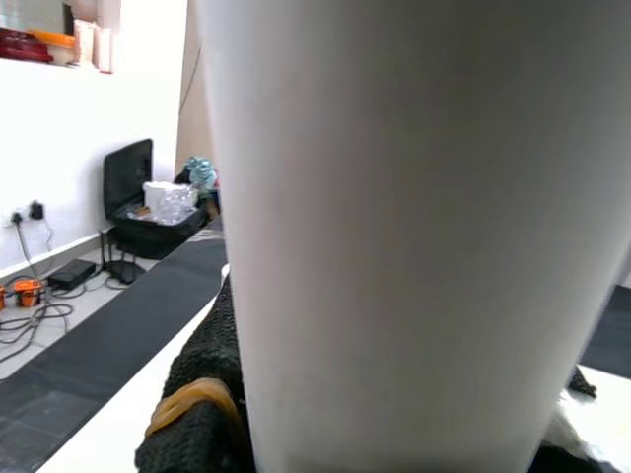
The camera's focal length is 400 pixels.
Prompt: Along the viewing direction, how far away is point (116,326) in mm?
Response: Around 373 mm.

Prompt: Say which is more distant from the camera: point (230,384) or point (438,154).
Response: Point (230,384).

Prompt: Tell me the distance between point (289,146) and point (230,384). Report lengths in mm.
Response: Around 46 mm.

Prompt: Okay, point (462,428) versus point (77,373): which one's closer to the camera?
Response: Point (462,428).

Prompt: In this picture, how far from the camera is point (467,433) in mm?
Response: Around 60 mm.

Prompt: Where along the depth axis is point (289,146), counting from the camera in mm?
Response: Around 52 mm.

